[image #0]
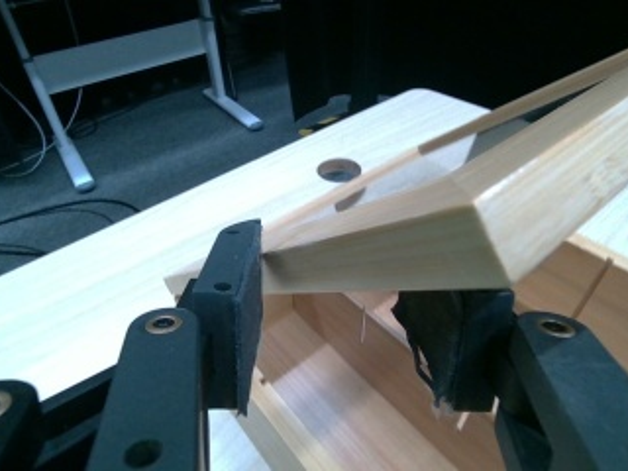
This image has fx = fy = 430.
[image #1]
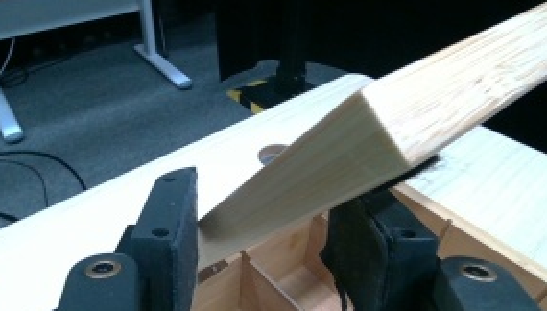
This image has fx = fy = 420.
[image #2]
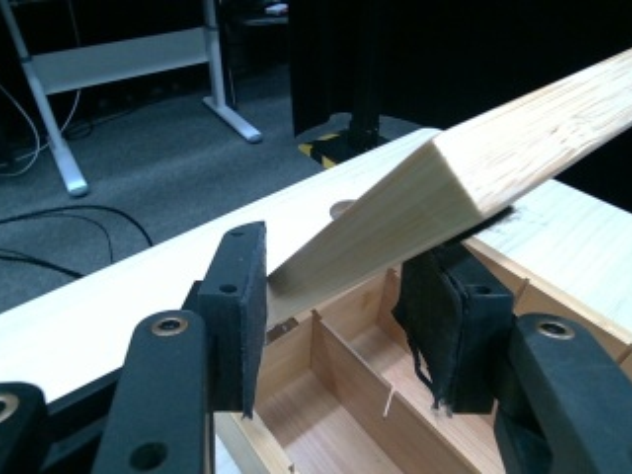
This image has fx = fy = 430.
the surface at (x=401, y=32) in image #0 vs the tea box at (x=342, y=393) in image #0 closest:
The tea box at (x=342, y=393) in image #0
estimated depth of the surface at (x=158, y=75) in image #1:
200.2 centimeters
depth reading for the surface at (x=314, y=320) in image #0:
30.8 centimeters
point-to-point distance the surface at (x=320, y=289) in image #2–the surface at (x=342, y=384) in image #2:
21.7 centimeters
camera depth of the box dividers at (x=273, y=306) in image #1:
27.6 centimeters
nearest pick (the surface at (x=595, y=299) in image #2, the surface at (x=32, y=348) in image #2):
The surface at (x=32, y=348) in image #2
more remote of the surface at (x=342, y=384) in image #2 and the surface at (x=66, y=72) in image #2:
The surface at (x=66, y=72) in image #2
